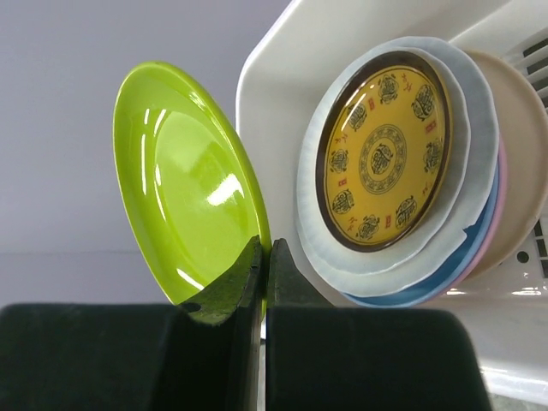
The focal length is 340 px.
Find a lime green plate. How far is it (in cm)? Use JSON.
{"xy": [193, 199], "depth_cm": 20.2}
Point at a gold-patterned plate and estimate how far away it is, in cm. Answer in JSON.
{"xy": [387, 133], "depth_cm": 25.8}
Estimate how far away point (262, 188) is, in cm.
35.2
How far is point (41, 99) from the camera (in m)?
0.403
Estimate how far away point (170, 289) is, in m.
0.222
